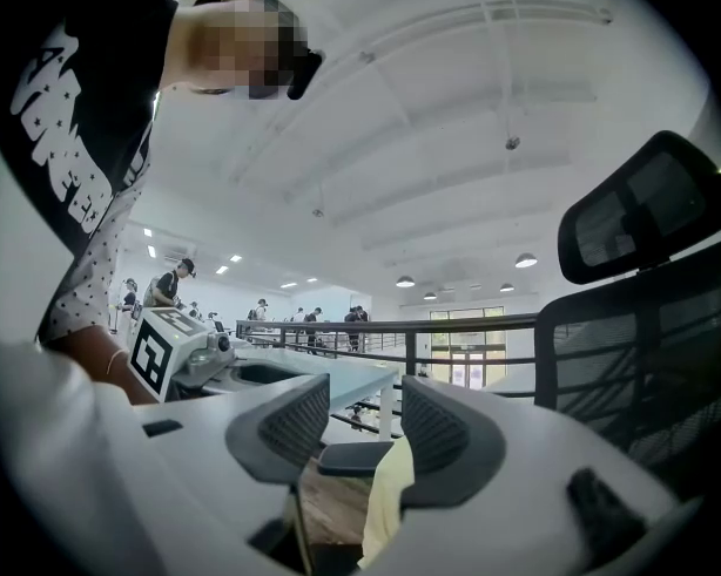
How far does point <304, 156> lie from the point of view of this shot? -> Approximately 2.50 m
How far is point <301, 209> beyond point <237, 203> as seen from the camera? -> Approximately 1.15 m
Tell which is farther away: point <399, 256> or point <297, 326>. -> Point <399, 256>
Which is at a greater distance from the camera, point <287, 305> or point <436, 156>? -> Point <287, 305>
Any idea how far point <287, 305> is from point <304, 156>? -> Approximately 5.05 m
